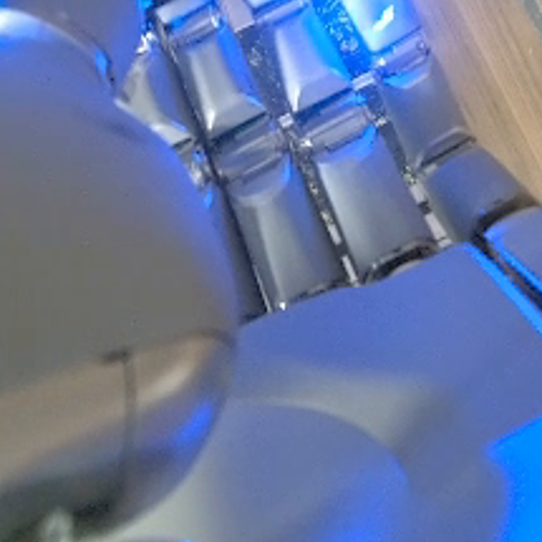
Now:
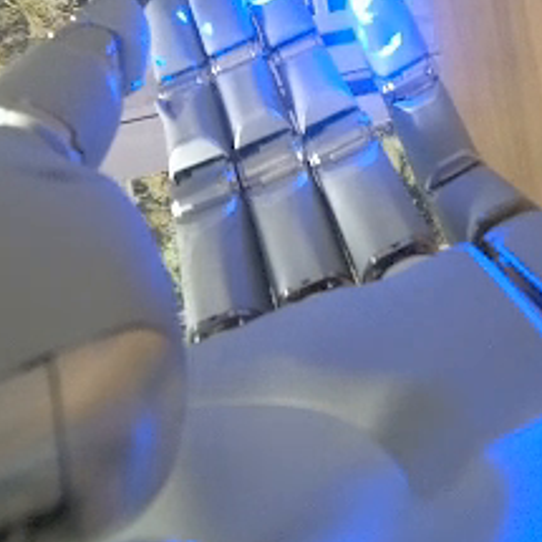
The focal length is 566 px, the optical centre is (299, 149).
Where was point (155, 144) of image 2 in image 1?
hidden
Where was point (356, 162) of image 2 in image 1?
moved
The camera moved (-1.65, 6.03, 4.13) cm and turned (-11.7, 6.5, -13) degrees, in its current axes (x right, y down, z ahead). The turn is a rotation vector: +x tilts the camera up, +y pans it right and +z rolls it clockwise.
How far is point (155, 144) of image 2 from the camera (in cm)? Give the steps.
In image 1: hidden, so can't triangulate
Depth ≈ 48.9 cm
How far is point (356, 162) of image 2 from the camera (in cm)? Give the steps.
In image 1: it moved, so can't triangulate
Depth ≈ 12.6 cm
